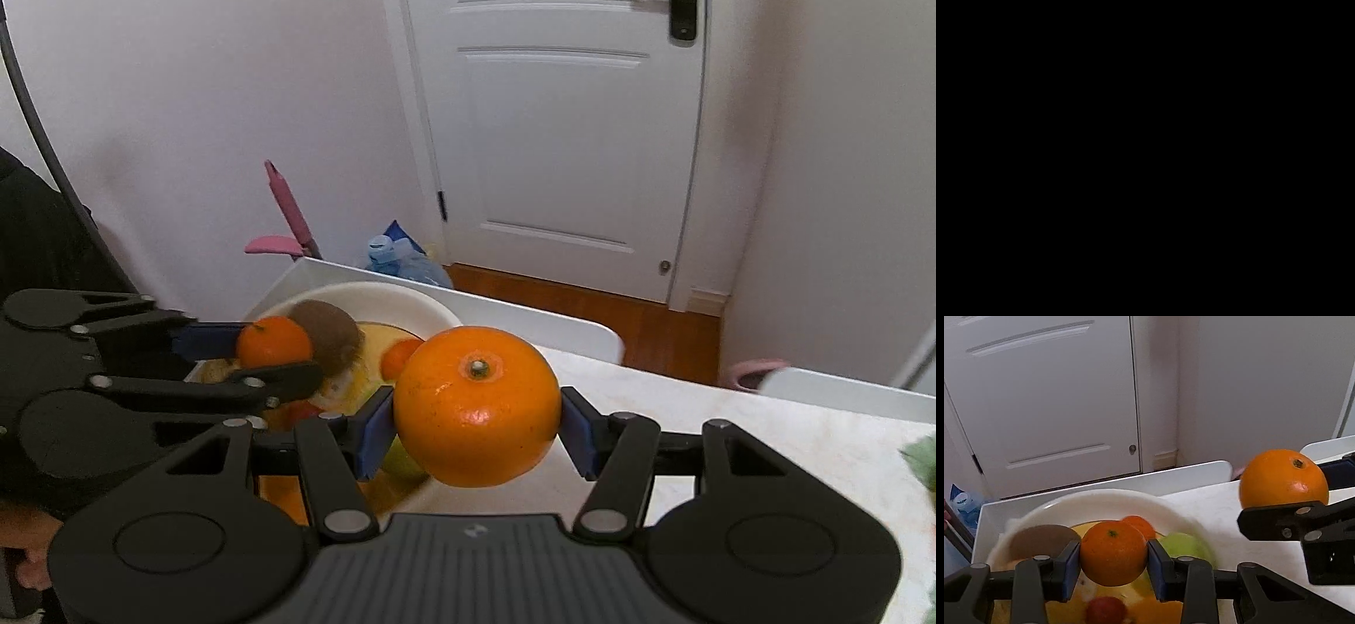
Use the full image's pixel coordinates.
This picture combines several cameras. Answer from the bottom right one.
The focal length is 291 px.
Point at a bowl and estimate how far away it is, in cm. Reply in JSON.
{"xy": [1103, 497], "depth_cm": 28.4}
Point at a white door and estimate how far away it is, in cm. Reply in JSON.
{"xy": [1037, 340], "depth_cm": 95.5}
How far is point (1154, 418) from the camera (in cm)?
128.3
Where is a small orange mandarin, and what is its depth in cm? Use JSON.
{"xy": [1113, 552], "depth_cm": 13.2}
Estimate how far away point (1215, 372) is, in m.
0.838
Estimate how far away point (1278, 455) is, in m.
0.147
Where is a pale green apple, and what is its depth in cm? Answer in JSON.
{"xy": [1182, 544], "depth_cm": 20.6}
